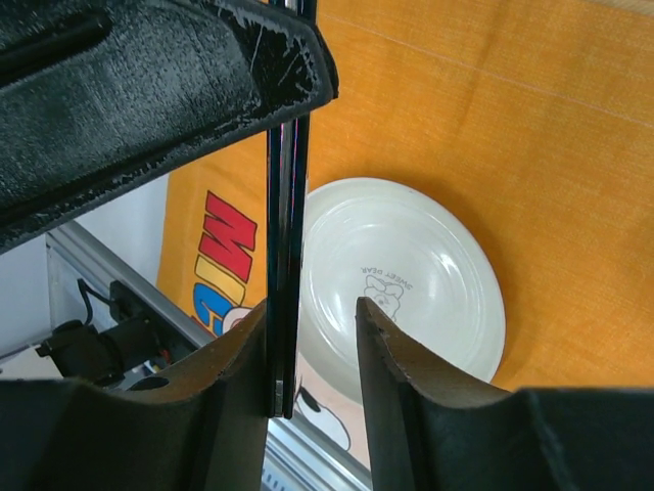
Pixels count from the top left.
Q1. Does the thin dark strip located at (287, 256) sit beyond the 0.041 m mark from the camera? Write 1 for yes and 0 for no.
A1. 1

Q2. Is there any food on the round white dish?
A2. No, there is not.

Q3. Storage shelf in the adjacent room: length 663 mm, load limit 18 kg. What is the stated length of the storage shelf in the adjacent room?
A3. 663 mm

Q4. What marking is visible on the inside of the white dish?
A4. It bears a small line drawing of a bear with lettering above it.

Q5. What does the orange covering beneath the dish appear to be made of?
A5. Woven fabric

